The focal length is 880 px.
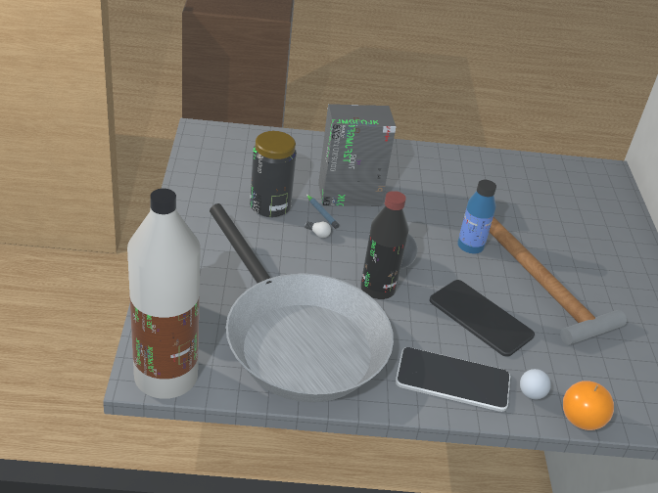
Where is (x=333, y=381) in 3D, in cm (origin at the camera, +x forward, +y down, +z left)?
(124.0, 19.1, -0.6)

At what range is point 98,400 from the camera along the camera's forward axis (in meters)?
2.095

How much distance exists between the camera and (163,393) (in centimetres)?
118.2

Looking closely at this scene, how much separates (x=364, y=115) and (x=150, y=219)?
0.558m

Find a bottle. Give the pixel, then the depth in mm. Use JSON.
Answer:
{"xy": [478, 218], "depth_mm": 1453}

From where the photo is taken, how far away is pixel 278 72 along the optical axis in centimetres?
231.9

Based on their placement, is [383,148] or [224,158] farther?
[224,158]

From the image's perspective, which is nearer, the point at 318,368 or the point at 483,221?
the point at 318,368

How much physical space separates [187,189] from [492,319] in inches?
22.71

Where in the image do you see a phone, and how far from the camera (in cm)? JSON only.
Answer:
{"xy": [482, 318], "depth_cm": 136.8}

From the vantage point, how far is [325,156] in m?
1.528

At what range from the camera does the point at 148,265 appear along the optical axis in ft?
3.414

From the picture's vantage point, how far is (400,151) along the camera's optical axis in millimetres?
1721

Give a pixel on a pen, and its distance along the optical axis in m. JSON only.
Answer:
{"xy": [323, 212], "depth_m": 1.528}

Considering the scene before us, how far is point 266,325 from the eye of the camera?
1.311m

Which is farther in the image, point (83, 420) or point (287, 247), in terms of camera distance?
point (83, 420)

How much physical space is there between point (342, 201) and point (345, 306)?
0.274m

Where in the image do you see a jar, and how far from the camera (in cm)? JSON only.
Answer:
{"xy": [272, 173], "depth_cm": 145.1}

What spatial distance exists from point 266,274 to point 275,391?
20.9 cm

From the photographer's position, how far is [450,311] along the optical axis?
1372mm

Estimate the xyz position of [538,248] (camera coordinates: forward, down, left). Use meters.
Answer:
(1.530, 0.004, -0.362)
